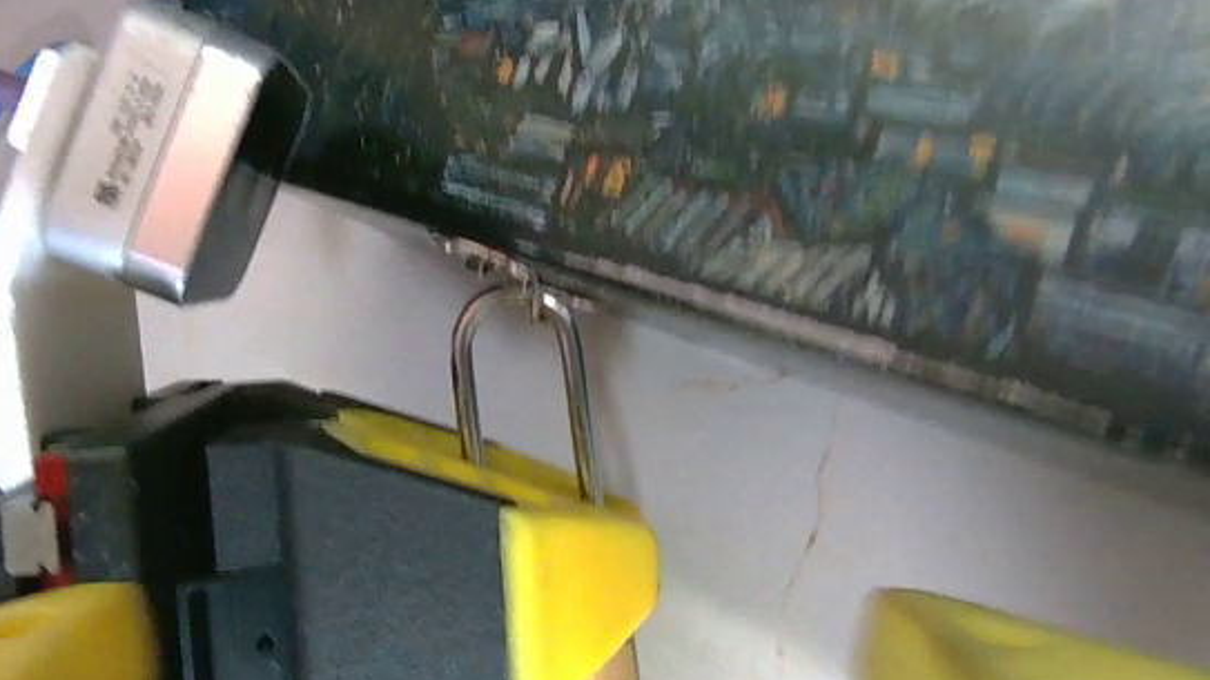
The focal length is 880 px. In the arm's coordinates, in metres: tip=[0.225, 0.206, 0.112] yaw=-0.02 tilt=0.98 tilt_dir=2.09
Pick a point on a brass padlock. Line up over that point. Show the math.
Brass padlock: pixel (622, 667)
Spot straight below the gripper: (818, 624)
Gap right in the picture: about -0.024 m
Gap up in the picture: about -0.007 m
Picture right, in the arm's axes = (cos(yaw), sin(yaw)) = (cos(-0.02), sin(-0.02)) = (1.000, -0.020)
Picture up, in the arm's axes = (-sin(yaw), cos(yaw)) = (0.020, 1.000)
Move = gap right * picture right + gap up * picture up = -0.024 * (1.000, -0.020) + (-0.007) * (0.020, 1.000) = (-0.024, -0.007) m
New position = tip + move = (0.225, 0.206) + (-0.024, -0.007) = (0.201, 0.199) m
Distance to move = sqrt((-0.024)^2 + (-0.007)^2) = 0.025 m
Lined up to begin with (within 0.02 m)? 0.025 >= 0.02, so no
